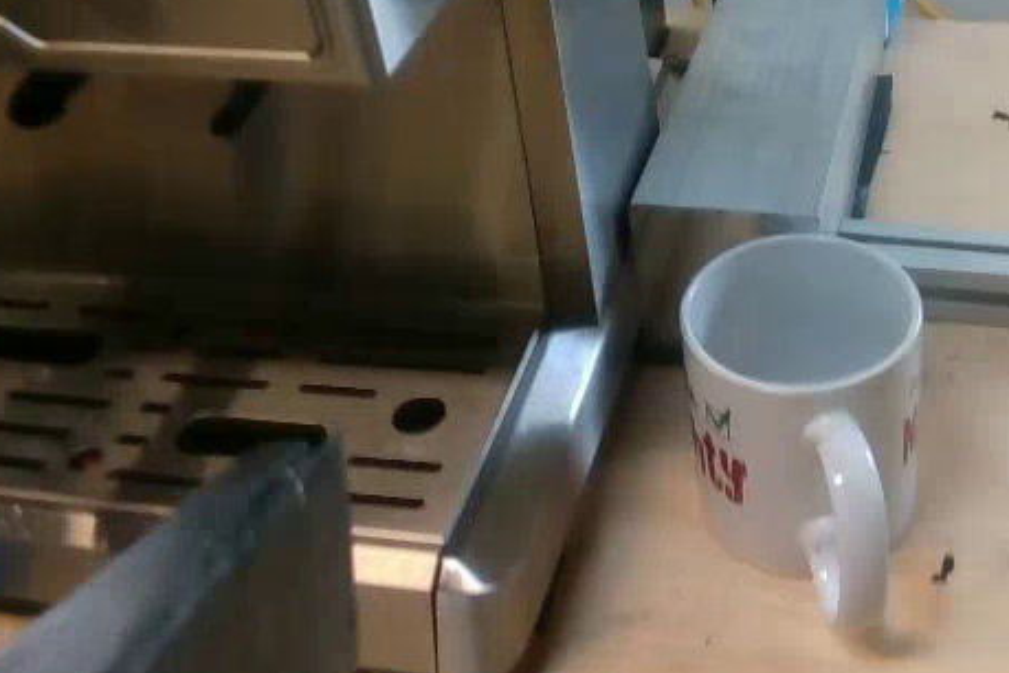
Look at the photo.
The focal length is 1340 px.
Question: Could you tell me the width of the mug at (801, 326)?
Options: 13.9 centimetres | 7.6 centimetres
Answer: 7.6 centimetres

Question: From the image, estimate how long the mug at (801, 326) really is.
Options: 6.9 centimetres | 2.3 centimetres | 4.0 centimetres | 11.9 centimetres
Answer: 11.9 centimetres

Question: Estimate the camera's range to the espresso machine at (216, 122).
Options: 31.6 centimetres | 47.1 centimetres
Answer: 47.1 centimetres

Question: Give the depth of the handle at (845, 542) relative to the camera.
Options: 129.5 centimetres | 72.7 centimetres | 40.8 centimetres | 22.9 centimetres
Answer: 40.8 centimetres

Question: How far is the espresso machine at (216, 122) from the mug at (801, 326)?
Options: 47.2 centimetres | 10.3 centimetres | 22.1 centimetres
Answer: 22.1 centimetres

